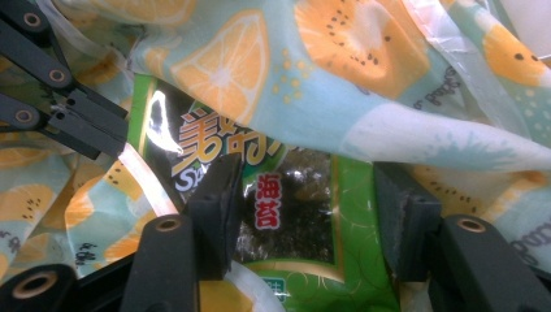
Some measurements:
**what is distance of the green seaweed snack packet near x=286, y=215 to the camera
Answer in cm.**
11.1cm

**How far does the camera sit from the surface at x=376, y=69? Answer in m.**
0.102m

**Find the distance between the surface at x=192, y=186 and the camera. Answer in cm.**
10.1cm

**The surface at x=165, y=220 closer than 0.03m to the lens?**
no

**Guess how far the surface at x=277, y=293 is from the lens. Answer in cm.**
10.7cm

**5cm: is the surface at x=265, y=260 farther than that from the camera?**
yes

